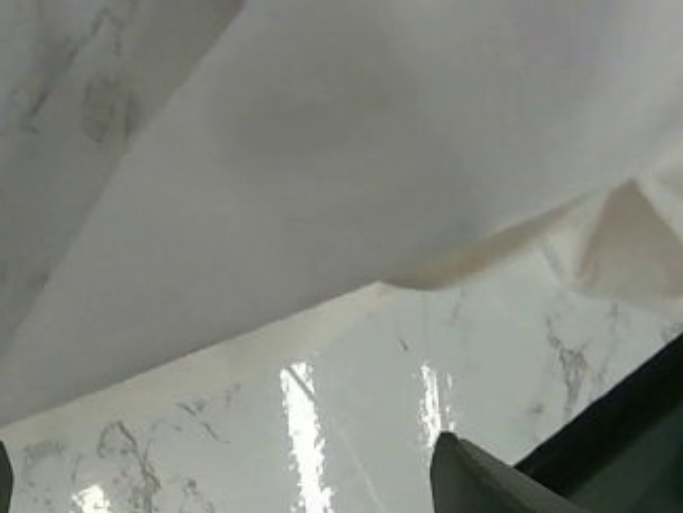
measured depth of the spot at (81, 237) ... 6.2in
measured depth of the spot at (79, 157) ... 6.2in
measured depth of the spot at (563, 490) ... 13.0in
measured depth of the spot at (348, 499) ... 9.5in
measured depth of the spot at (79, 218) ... 6.3in
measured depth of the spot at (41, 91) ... 5.8in
